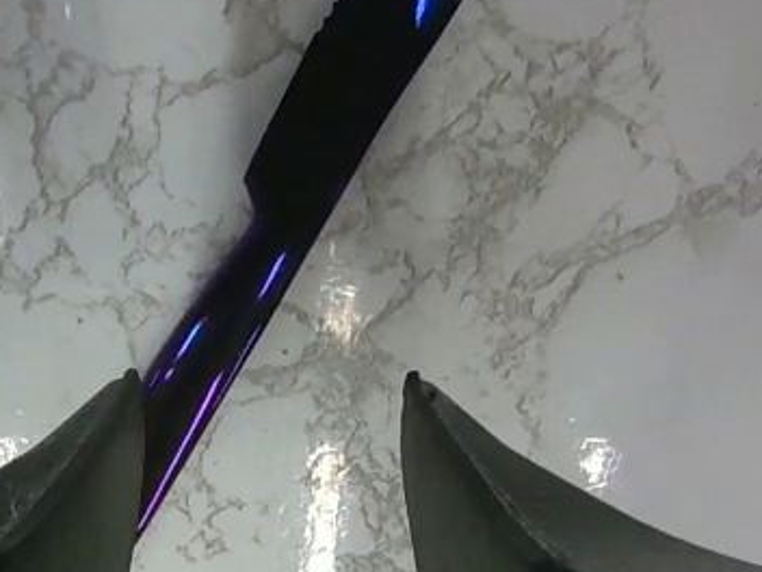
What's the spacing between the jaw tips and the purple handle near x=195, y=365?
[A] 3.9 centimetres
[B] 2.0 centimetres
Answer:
[A] 3.9 centimetres
